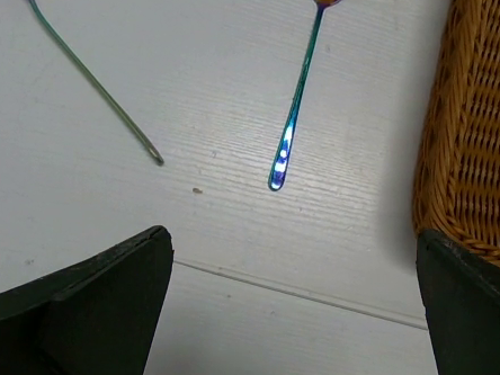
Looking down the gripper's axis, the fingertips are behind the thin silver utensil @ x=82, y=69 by 0.185 meters.
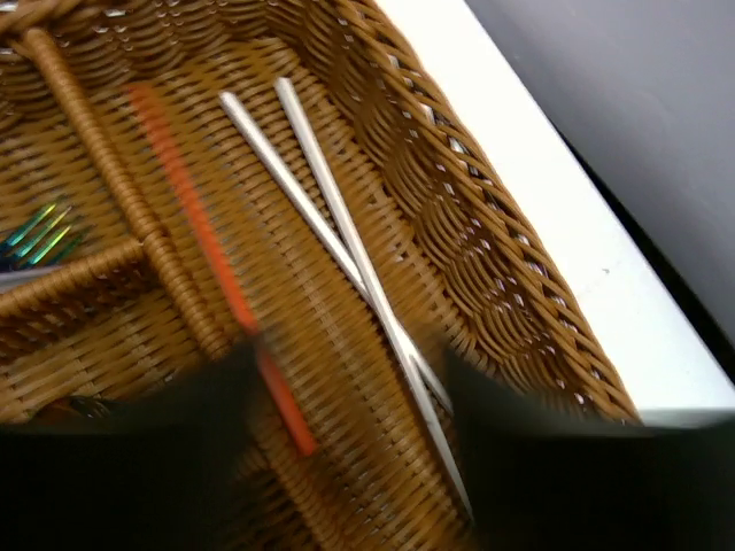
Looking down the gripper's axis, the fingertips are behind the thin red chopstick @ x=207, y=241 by 0.064 meters.
